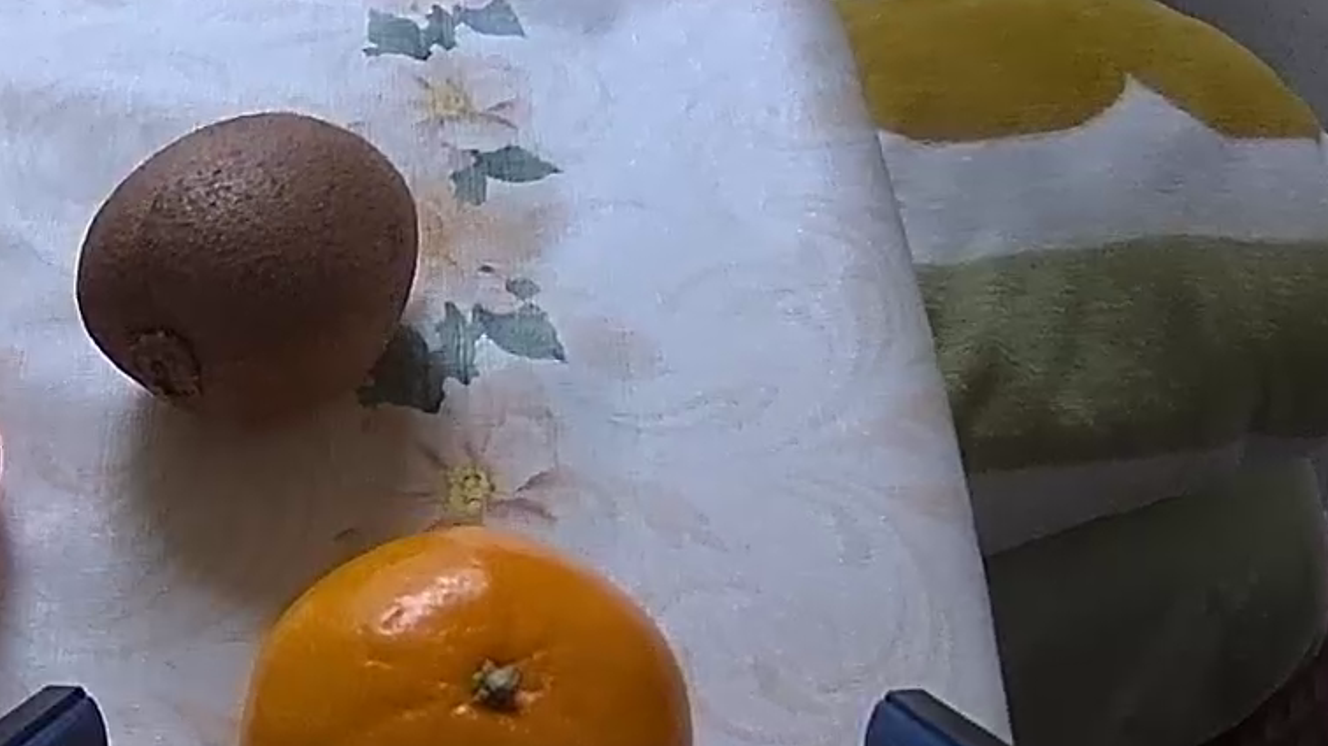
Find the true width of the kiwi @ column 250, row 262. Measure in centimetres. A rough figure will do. About 5 centimetres.
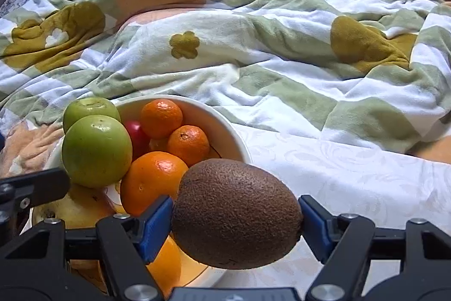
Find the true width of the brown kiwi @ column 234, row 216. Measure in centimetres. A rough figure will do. About 5 centimetres.
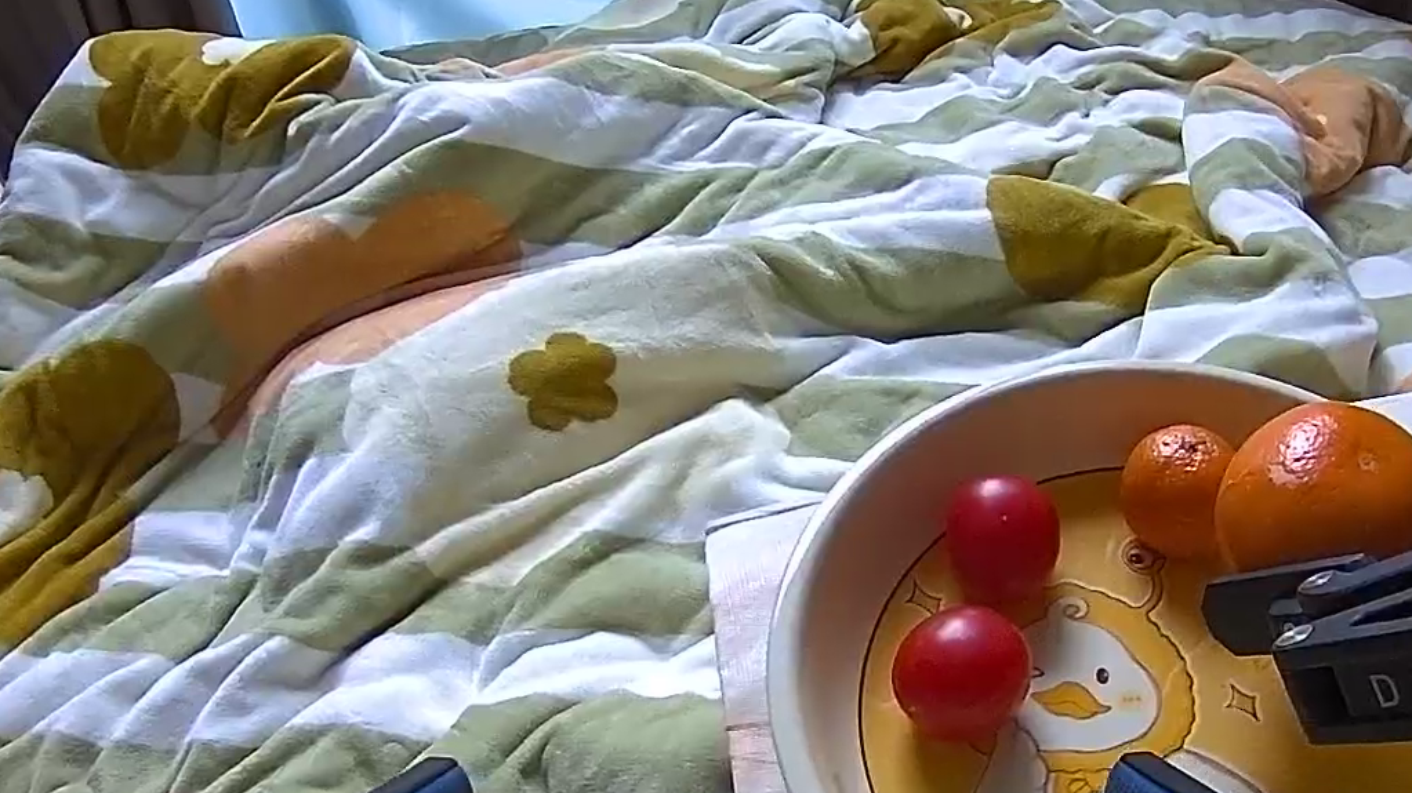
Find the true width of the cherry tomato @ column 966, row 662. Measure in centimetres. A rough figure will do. About 3 centimetres.
